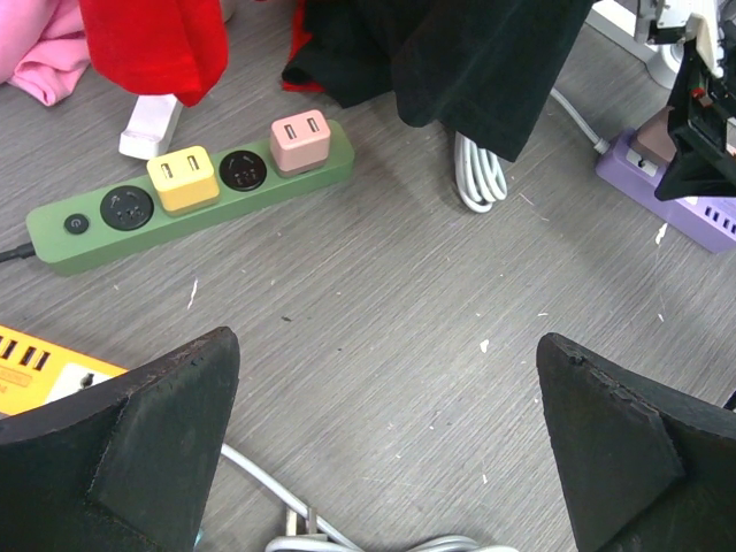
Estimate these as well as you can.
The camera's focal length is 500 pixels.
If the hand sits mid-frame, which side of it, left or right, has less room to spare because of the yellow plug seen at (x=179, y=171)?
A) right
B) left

B) left

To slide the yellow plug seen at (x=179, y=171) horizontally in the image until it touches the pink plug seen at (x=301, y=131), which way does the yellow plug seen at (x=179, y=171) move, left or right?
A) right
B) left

A) right

